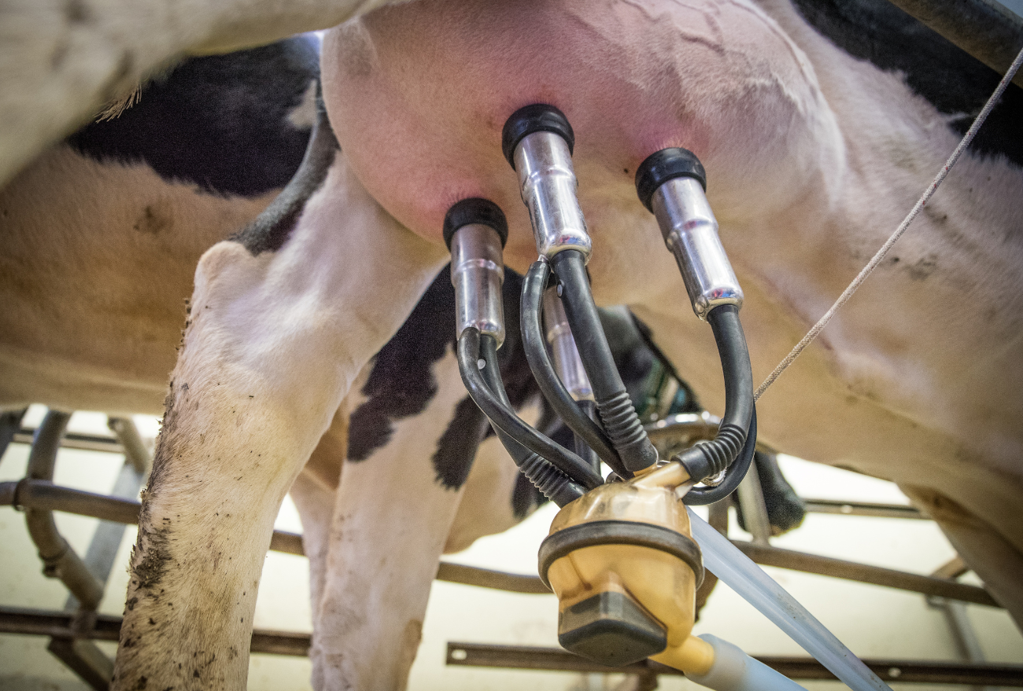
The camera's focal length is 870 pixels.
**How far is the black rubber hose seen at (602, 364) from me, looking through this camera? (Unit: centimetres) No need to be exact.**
66 cm.

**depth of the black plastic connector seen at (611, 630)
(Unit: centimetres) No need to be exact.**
57 cm.

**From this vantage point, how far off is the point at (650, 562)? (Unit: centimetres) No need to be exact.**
59 cm.

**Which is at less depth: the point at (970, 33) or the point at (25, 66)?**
The point at (25, 66).

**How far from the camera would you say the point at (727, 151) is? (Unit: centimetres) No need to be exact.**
90 cm.

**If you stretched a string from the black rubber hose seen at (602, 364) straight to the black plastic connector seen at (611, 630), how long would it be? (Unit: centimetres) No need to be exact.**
20 cm.

